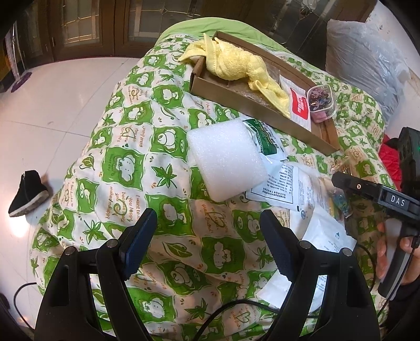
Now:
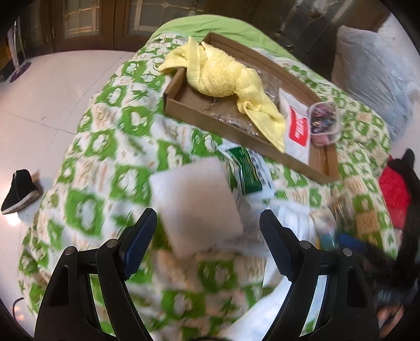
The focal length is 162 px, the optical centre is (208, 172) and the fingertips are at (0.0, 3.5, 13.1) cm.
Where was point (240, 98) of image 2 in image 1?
[251, 78]
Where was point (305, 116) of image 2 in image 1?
[304, 96]
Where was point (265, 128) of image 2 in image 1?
[273, 100]
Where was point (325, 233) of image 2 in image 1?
[336, 194]
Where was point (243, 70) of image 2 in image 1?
[252, 56]
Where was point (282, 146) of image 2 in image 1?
[289, 114]
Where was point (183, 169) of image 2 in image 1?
[215, 126]
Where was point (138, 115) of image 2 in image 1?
[169, 91]
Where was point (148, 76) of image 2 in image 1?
[171, 65]
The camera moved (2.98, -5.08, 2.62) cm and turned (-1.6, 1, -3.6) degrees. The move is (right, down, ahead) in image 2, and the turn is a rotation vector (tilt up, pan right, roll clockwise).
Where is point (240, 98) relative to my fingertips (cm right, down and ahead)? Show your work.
In image 1: (251, 78)
Lens distortion: too large to triangulate
Estimated depth ≈ 16.5 cm
Right of the camera ≈ 3.6 cm
Down from the camera ≈ -8.2 cm
Offset = (right, down, depth) - fingertips = (3.6, -8.2, 16.5) - (0.0, 3.5, 13.1) = (3.6, -11.7, 3.4) cm
Between the fingers? no
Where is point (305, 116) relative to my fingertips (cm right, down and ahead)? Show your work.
In image 1: (304, 96)
Lens distortion: too large to triangulate
Estimated depth ≈ 22.8 cm
Right of the camera ≈ 16.5 cm
Down from the camera ≈ -9.5 cm
Offset = (right, down, depth) - fingertips = (16.5, -9.5, 22.8) - (0.0, 3.5, 13.1) = (16.5, -13.0, 9.7) cm
Between the fingers? no
